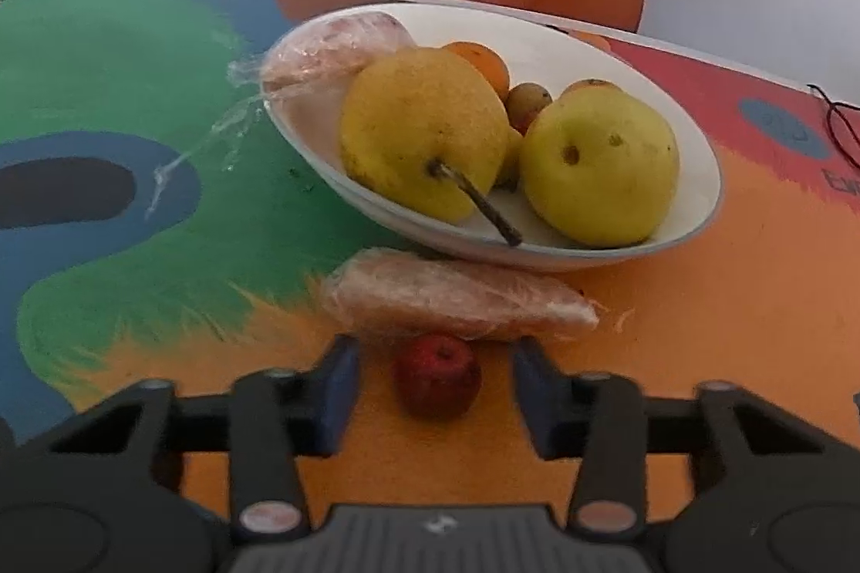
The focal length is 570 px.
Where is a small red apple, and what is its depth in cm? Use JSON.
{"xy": [436, 374], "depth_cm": 15.0}
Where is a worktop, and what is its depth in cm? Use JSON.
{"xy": [793, 301], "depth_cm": 23.5}
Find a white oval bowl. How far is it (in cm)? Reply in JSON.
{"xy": [692, 191], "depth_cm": 22.4}
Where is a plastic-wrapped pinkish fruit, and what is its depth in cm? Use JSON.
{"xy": [329, 52], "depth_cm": 19.6}
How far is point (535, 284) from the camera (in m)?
0.17
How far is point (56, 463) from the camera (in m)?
0.06
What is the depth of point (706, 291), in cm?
22.8
